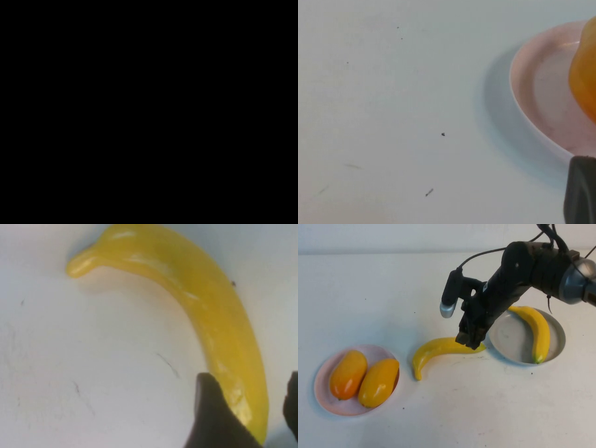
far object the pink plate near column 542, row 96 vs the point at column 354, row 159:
the pink plate near column 542, row 96
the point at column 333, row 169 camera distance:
27.4 cm
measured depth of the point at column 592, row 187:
9.2 cm
